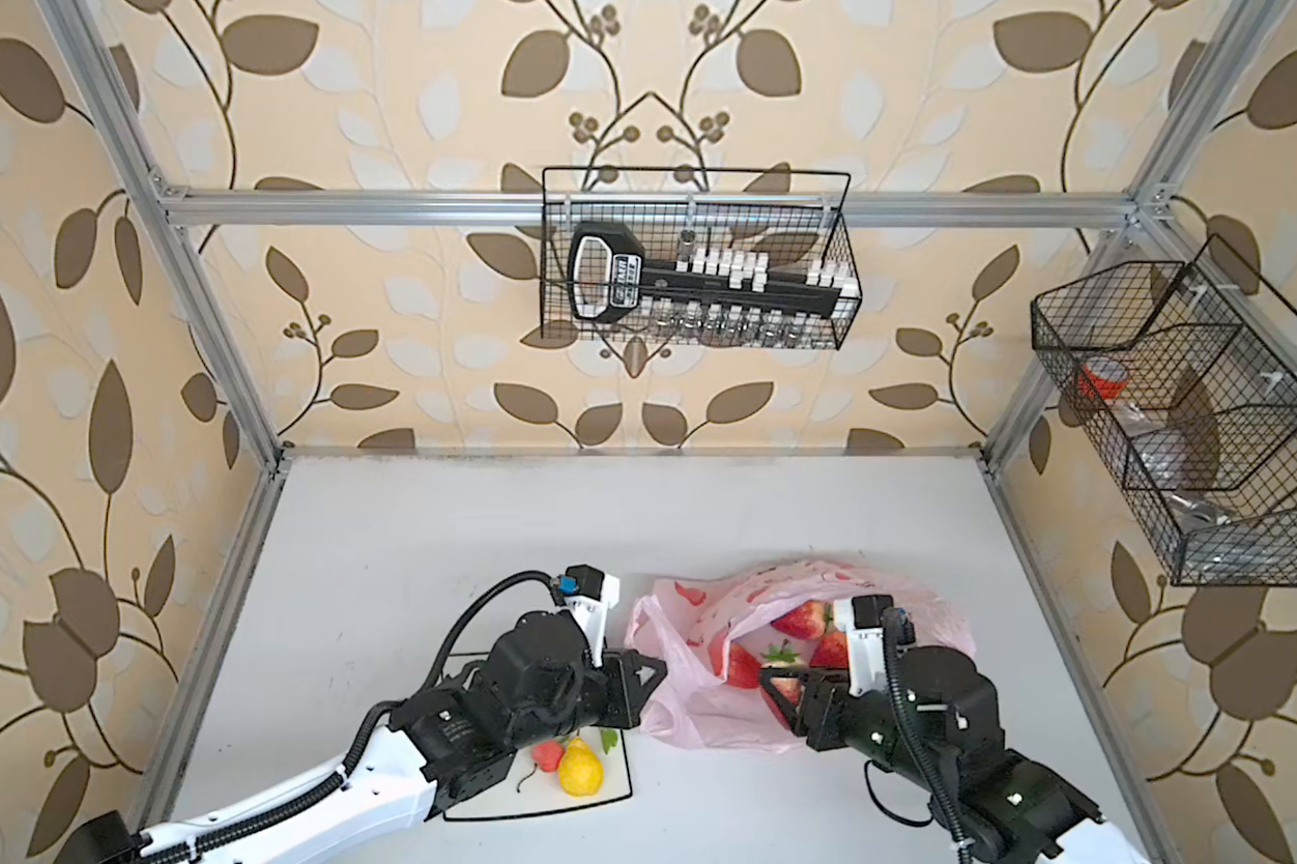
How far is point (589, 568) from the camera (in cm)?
70.5
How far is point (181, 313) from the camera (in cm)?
103.7
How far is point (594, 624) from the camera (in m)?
0.695
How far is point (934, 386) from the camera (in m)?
1.168
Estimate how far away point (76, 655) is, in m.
0.833
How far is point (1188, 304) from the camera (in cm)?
82.5
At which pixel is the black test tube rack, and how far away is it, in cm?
(705, 292), 86.6 cm
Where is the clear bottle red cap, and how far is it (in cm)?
(1184, 469), 81.3 cm
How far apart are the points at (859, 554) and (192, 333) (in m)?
0.994
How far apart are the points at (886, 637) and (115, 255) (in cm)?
93.1
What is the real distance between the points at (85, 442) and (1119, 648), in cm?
127.1
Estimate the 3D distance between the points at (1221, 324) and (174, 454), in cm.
121.5
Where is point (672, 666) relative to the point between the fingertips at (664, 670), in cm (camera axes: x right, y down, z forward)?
0.9, -0.3, 0.9
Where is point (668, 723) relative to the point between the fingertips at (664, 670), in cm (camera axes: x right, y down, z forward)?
0.3, 5.1, -0.8
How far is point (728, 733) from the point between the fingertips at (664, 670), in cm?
13.8
